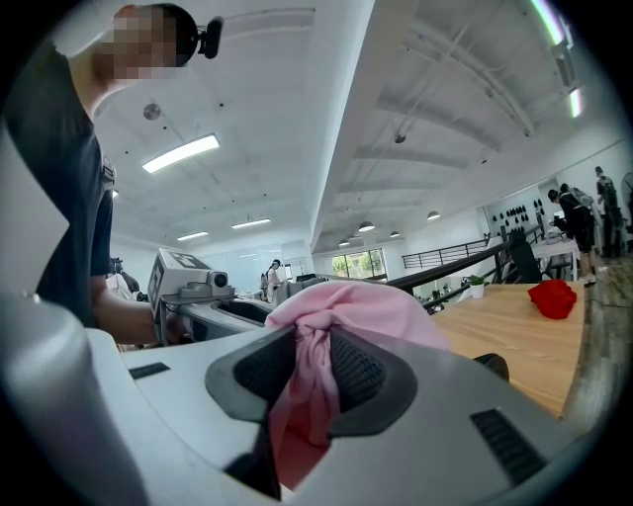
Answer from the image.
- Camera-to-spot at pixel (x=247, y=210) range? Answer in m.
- 5.03 meters
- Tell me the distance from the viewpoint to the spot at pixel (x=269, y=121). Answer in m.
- 2.05 meters
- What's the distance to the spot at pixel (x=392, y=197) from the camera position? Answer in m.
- 5.22 meters
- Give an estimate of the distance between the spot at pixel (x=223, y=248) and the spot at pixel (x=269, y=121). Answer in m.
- 4.72 meters
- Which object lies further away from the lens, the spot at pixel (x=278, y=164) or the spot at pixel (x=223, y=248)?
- The spot at pixel (x=223, y=248)
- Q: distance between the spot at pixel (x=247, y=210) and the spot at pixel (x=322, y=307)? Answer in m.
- 5.69 meters
